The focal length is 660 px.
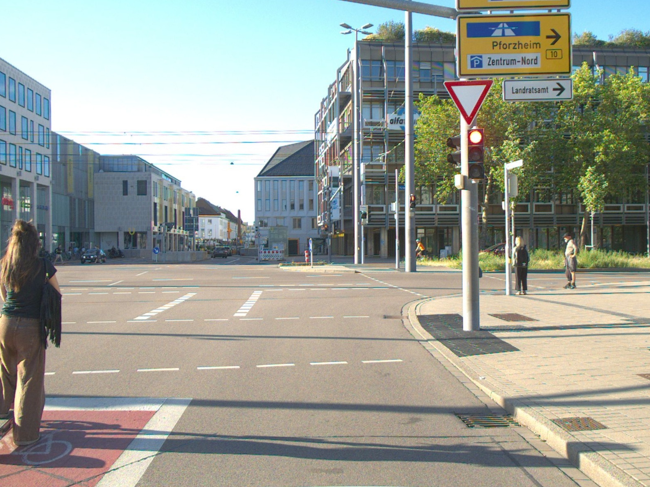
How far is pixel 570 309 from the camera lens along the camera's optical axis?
1393 cm

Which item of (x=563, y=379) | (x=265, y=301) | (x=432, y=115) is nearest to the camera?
(x=563, y=379)

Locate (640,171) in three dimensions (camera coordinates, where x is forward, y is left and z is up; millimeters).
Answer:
(62751, -29914, 6490)

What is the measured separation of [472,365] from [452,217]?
60621 mm

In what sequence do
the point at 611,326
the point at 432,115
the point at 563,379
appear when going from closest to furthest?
the point at 563,379 < the point at 611,326 < the point at 432,115

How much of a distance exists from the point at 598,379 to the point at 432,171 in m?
52.2

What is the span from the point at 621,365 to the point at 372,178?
195 ft

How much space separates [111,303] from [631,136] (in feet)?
174

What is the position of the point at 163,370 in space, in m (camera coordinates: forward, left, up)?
(7.84, 1.89, -1.43)

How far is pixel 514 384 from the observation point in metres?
7.12

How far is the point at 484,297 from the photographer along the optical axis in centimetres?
1753

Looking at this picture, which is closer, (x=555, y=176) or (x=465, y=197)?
(x=555, y=176)

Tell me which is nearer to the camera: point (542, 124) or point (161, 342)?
point (161, 342)

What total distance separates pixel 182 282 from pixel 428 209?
46.2 meters

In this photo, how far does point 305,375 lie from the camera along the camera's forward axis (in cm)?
755

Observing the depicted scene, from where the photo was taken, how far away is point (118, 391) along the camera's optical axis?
6.77 metres

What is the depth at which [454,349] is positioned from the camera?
9.25 metres

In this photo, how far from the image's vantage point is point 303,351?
9281 mm

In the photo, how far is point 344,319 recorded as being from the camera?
12944mm

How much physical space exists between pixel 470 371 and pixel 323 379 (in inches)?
70.8

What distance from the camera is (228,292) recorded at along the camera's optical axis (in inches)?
772

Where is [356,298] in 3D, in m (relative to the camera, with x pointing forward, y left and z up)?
(17.73, -0.85, -1.40)

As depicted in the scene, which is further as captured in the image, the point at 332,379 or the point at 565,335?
the point at 565,335
